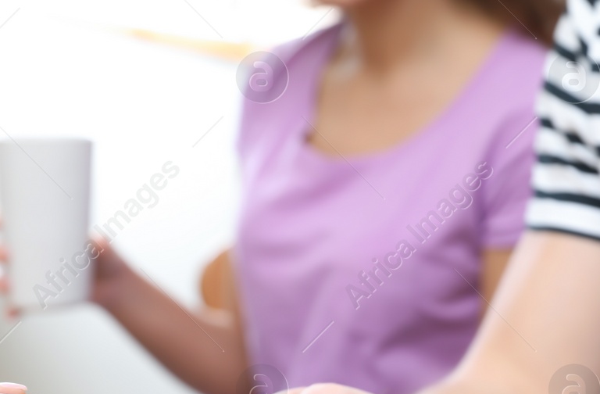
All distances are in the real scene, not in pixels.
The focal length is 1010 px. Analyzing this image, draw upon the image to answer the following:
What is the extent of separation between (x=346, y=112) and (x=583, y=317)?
1.47 feet

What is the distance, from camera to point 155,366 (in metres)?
1.81

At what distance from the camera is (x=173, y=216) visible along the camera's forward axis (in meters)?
1.74

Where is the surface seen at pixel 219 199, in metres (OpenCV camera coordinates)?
(-0.13, 0.00, 1.66)

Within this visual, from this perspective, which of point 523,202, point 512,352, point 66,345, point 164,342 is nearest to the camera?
point 512,352

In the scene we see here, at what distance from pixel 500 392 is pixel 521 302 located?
2.5 inches

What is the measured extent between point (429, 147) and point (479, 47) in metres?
0.13

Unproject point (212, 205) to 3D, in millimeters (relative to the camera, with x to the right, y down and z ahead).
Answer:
(-140, 14, 1667)

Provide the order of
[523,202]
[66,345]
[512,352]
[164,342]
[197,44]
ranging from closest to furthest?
[512,352], [523,202], [164,342], [197,44], [66,345]

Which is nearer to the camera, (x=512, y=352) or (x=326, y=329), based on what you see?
(x=512, y=352)

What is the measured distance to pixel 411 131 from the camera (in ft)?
3.19

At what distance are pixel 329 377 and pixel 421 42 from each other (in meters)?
0.34

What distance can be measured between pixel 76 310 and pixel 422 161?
1.13 metres

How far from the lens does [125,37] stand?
176 cm

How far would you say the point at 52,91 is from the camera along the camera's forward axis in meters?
1.91

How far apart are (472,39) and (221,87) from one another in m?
0.69

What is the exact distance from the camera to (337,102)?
106cm

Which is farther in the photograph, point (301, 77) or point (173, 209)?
point (173, 209)

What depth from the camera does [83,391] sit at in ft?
6.50

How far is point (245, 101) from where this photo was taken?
115 cm

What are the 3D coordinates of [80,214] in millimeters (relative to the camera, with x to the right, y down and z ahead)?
(-180, 15, 866)

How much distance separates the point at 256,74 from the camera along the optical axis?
116cm

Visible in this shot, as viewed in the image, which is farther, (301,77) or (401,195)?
(301,77)
